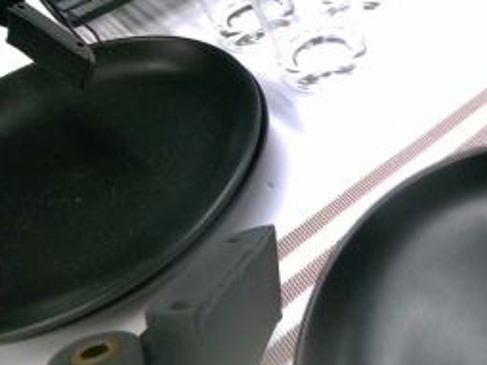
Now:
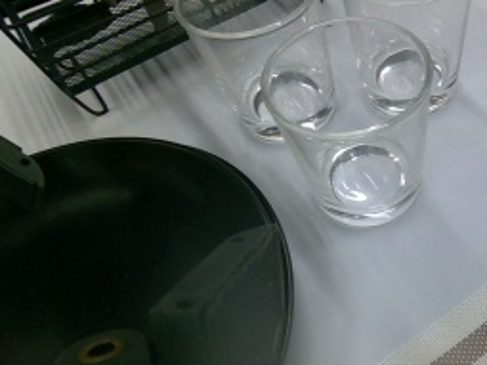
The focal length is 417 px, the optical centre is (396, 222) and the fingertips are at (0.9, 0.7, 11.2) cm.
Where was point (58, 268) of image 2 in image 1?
[76, 133]
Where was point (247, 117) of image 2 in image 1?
[223, 29]
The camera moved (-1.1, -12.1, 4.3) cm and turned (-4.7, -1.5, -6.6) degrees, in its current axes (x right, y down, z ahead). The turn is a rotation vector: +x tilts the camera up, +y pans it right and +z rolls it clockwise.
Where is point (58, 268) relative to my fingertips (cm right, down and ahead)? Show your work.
In image 1: (76, 133)
Lens distortion: small
Without the rotation = (76, 133) rotated by (4.7, 1.5, 6.6) degrees = (100, 63)
Shift in y = 63 - 268 = -205 px
Pixels from centre = 63 - 222 = -159 px
Depth = (focal length · move down - pixels from centre · move ahead) / shift = (417 · (-12.1) - (-159) · 4.3) / (-205) = (-5045.7 - (-683.7)) / (-205) = -4362 / (-205) = 21.3 cm
Right of the camera ≈ -17.5 cm
Down from the camera ≈ 2.4 cm
Offset = (right, down, depth) - fingertips = (-17.5, 2.4, 21.3) - (0.9, 0.7, 11.2) = (-18.4, 1.7, 10.1) cm
Would closing now pinch that exact spot? no
